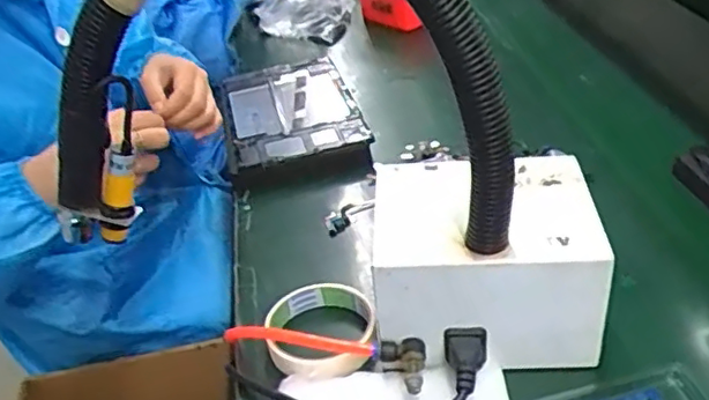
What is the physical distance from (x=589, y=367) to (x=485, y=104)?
0.221 metres

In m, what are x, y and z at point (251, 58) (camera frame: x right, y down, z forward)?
(-0.167, -0.229, 1.095)

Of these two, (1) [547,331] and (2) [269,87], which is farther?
(2) [269,87]

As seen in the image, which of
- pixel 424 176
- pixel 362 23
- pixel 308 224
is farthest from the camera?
pixel 362 23

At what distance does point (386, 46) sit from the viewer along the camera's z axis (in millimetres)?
1035

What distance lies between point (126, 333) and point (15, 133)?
0.242 meters

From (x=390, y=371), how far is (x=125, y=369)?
483mm

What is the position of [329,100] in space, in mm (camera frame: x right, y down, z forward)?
(-30, -120, 814)

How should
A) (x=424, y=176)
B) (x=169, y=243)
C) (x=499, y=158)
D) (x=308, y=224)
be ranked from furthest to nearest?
(x=169, y=243)
(x=308, y=224)
(x=424, y=176)
(x=499, y=158)

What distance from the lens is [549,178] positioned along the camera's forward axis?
508 millimetres

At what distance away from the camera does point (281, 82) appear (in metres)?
0.872

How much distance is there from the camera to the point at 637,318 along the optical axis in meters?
0.523

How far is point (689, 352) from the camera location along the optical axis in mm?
487

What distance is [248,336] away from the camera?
513mm

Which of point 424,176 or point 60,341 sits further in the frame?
point 60,341

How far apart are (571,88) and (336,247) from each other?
23.27 inches

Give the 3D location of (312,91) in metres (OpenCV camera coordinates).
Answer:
(-0.052, -0.133, 0.836)

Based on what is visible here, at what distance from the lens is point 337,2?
3.646 ft

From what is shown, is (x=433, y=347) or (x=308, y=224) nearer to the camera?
(x=433, y=347)

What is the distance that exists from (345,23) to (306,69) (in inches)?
8.83

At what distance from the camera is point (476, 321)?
47.0cm

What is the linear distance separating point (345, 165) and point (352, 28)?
1.389 ft

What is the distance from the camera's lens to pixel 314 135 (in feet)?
2.515
